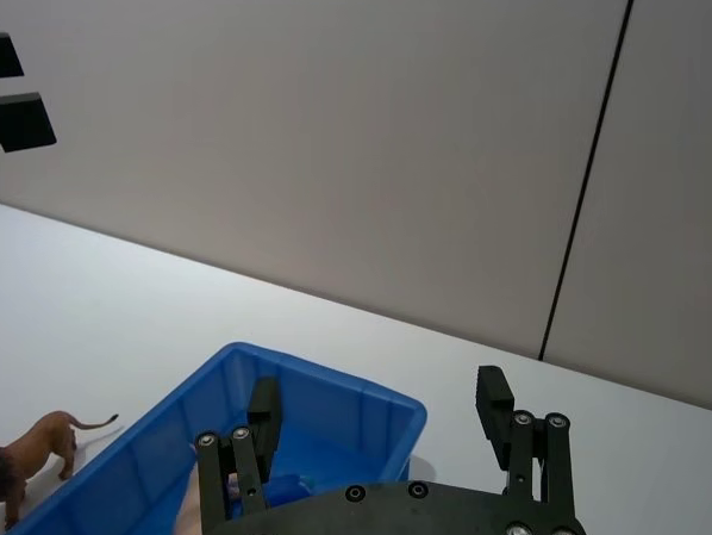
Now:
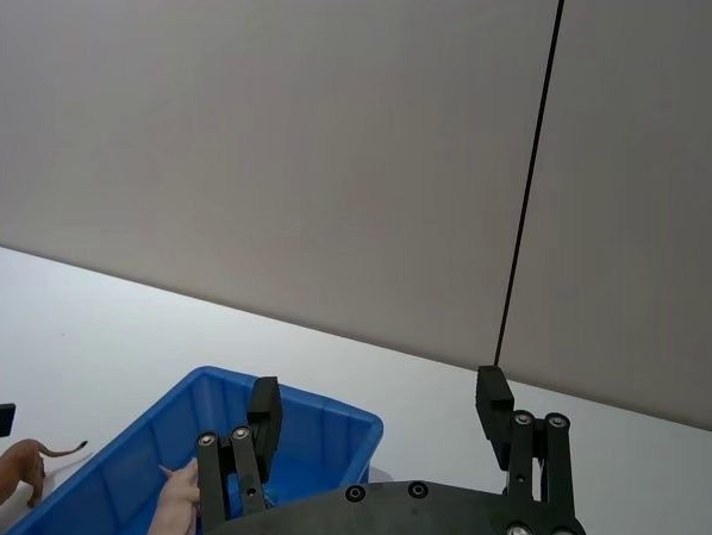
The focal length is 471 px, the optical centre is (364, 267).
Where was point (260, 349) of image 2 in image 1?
[295, 326]
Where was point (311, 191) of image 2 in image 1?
[352, 159]
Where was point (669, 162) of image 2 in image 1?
out of view
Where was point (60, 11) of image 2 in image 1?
out of view
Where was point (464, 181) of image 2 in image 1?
[523, 148]
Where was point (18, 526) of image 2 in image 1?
[44, 502]
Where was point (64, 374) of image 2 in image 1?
[98, 345]
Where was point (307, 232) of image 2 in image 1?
[347, 204]
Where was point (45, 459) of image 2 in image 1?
[77, 431]
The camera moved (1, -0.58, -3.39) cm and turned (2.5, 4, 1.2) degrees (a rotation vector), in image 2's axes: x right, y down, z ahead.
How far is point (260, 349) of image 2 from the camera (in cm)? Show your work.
In image 1: (295, 326)
Lens distortion: small
Without the rotation = (295, 326) rotated by (-2.5, -4, -1.2) degrees = (262, 350)
Shift in x = 262 - 260 = 2 px, too small to triangulate
Depth by eye: about 55.8 cm
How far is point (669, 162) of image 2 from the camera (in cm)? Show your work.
In image 1: out of view, so can't triangulate
Depth by eye: about 38.6 cm
